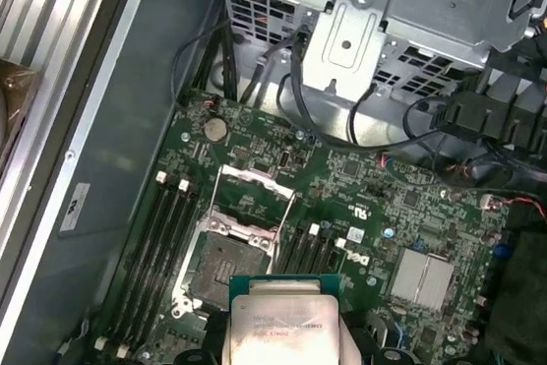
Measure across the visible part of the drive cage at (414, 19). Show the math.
Real size ~ 21.6 cm
Endpoints: (231, 19), (530, 19)
Apparent size = 530 - 231 = 299 px
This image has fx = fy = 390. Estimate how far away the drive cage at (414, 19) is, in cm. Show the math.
Depth = focal length * real size / apparent size = 390 * 21.6 / 299 = 28.2 cm
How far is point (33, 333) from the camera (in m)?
0.241
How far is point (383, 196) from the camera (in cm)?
33.4
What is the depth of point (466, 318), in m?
0.331
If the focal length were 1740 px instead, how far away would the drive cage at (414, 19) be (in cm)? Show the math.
Depth = focal length * real size / apparent size = 1740 * 21.6 / 299 = 125.7 cm
